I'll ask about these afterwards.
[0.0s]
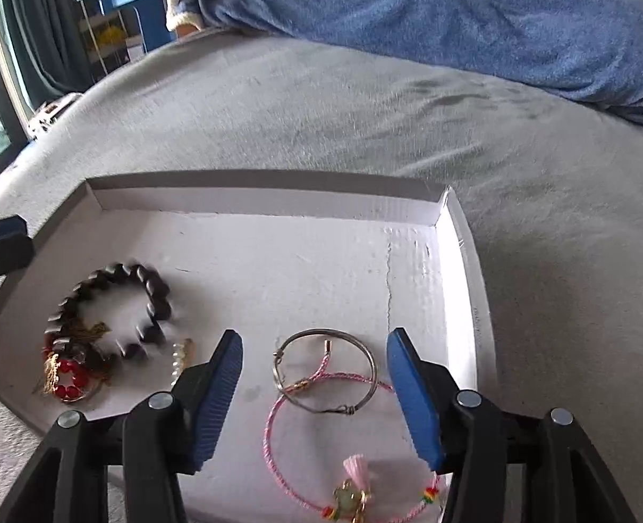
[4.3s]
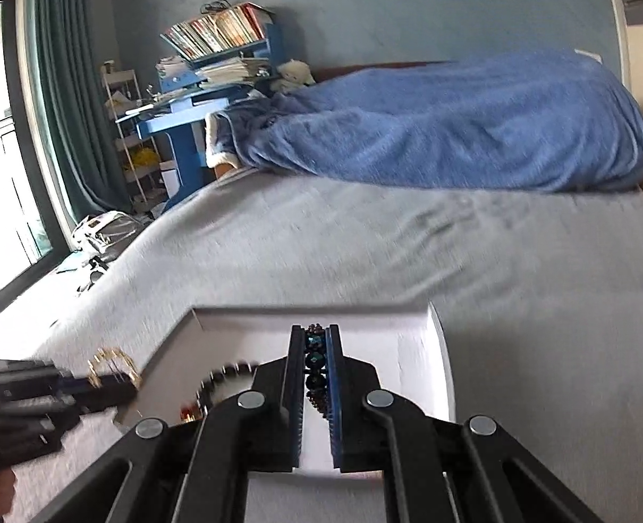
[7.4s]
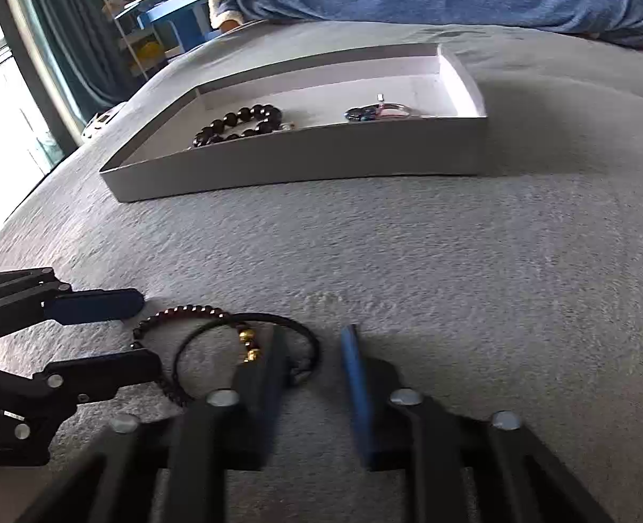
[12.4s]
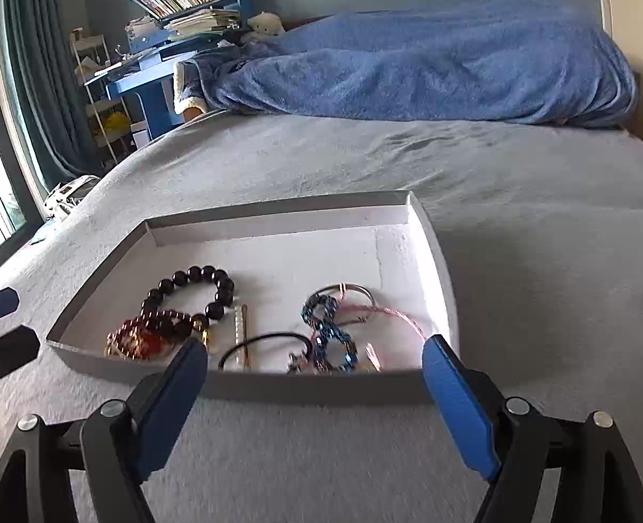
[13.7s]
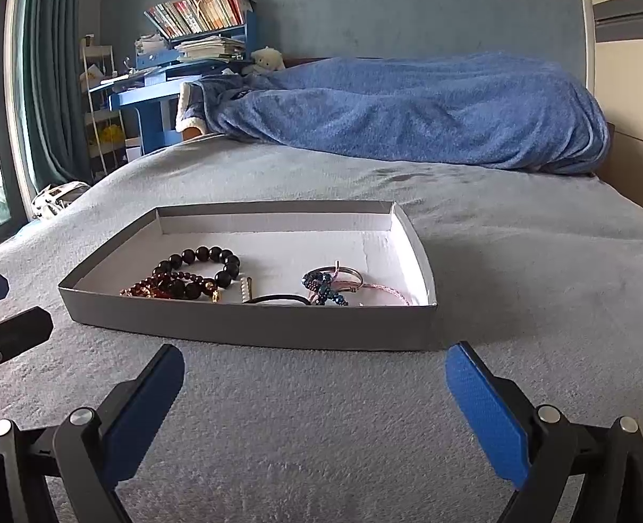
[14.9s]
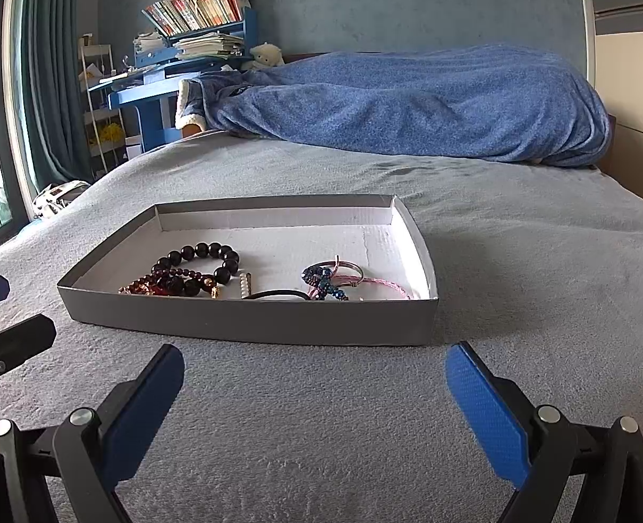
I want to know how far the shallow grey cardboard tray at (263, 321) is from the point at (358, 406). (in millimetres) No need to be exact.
77 millimetres
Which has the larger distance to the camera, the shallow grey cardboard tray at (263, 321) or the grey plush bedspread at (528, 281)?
The grey plush bedspread
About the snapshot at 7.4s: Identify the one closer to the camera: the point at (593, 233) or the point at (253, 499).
The point at (253, 499)
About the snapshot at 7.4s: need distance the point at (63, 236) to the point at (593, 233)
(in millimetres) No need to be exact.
418 millimetres
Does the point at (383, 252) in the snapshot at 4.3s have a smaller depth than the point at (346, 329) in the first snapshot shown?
No
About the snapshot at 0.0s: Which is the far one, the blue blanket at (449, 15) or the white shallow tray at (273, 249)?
The blue blanket
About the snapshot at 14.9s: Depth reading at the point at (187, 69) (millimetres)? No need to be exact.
1223 millimetres
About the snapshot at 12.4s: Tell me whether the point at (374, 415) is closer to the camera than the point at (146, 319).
Yes
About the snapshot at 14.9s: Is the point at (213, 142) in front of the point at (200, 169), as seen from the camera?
No
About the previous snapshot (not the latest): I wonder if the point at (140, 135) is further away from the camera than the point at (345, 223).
Yes
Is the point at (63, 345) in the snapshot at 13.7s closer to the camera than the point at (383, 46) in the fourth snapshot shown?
Yes
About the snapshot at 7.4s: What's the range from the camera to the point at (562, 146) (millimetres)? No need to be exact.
176 millimetres
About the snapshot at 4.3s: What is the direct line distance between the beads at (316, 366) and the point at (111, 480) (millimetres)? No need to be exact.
78 millimetres
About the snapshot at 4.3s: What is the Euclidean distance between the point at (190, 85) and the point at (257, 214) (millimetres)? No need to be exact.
1340 millimetres
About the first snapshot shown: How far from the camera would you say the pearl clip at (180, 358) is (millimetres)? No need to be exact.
155 millimetres
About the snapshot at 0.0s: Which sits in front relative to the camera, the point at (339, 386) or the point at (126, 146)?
The point at (339, 386)
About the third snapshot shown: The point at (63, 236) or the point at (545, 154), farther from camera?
The point at (63, 236)
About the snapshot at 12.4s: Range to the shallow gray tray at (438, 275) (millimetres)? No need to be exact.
201 millimetres
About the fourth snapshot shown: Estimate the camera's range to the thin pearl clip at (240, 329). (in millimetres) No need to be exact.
225 millimetres
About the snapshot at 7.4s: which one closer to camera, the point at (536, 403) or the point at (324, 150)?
The point at (536, 403)
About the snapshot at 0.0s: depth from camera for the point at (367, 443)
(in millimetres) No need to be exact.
128 millimetres
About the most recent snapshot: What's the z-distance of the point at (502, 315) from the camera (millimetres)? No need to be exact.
222 millimetres
